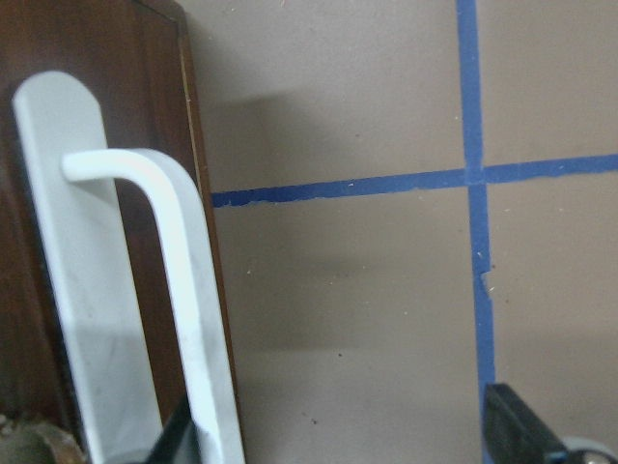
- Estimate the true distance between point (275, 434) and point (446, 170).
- around 20.5 cm
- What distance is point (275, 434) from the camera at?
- around 30.4 cm
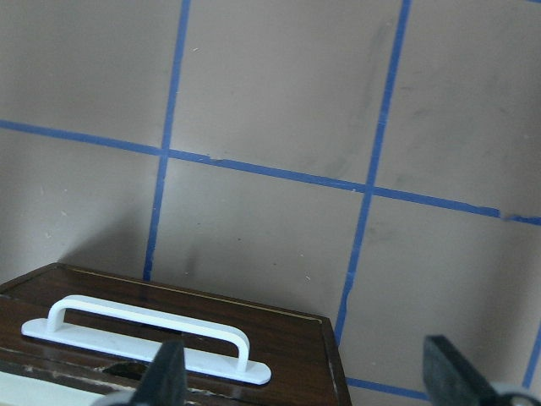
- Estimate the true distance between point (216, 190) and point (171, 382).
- around 34.6 cm
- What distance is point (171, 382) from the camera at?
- around 12.7 cm
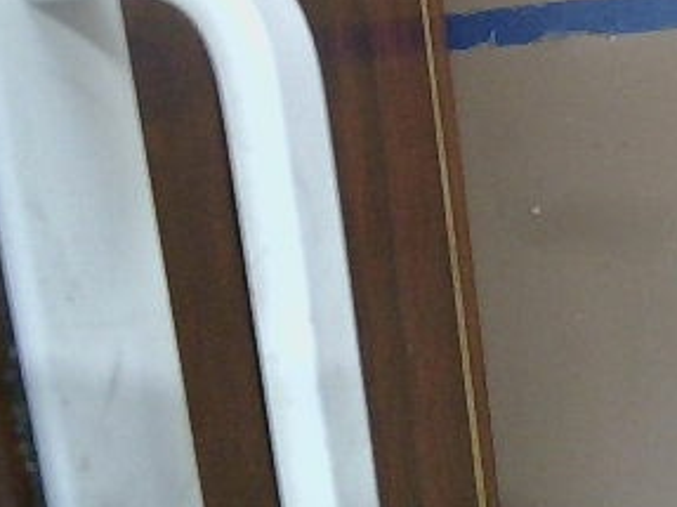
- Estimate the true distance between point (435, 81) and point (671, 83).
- around 5.7 cm
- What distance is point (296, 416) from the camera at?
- around 12.8 cm
